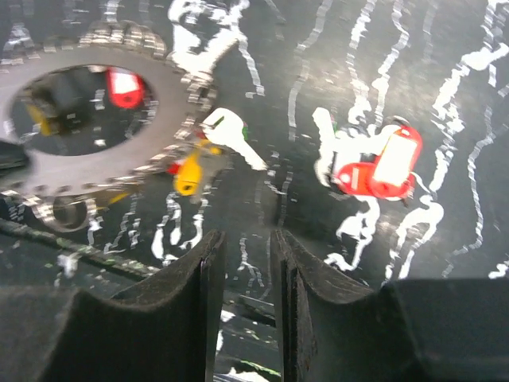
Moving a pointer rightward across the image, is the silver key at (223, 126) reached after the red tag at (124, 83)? yes
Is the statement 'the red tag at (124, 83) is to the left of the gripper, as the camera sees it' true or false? true
